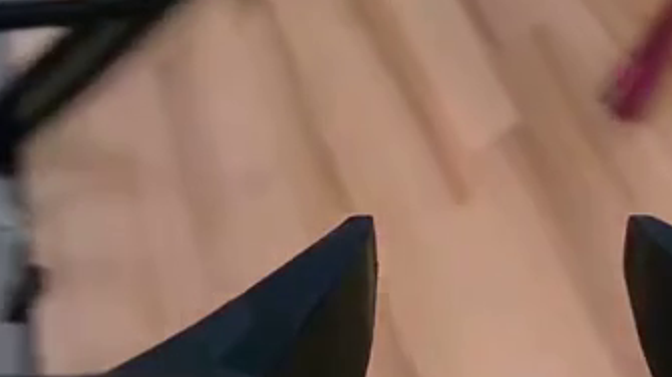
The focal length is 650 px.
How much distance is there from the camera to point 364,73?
0.48 meters

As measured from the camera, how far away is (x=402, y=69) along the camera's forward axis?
458 mm

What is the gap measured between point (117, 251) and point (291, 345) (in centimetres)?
56.3

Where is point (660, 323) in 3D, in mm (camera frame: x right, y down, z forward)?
(46, 19, 88)

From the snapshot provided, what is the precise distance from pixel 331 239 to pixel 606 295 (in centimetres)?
28.6

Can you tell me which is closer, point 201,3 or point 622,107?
point 622,107

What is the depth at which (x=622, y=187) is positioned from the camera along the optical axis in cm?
34.4

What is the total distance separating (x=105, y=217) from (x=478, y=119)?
0.36 m

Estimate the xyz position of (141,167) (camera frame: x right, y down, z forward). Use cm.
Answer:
(-16.6, -2.0, 61.1)

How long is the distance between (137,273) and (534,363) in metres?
0.35

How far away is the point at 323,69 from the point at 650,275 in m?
0.43

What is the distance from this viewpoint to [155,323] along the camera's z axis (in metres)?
0.55

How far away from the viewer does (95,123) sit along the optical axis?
2.202 ft

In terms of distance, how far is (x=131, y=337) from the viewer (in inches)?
22.11

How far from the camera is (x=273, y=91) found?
1.744 ft

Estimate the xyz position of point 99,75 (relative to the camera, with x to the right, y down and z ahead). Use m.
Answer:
(-0.229, -0.114, 0.687)

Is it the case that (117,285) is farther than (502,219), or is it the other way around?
(117,285)

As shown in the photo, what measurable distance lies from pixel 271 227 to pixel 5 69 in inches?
16.70

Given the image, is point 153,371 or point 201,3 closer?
point 153,371

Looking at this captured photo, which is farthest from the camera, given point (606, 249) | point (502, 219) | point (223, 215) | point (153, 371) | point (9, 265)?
point (9, 265)

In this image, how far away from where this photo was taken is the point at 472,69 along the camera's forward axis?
42.2 cm

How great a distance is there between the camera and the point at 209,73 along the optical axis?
58.5cm

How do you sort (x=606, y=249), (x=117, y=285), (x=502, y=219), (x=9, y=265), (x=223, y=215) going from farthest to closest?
(x=9, y=265) → (x=117, y=285) → (x=223, y=215) → (x=502, y=219) → (x=606, y=249)
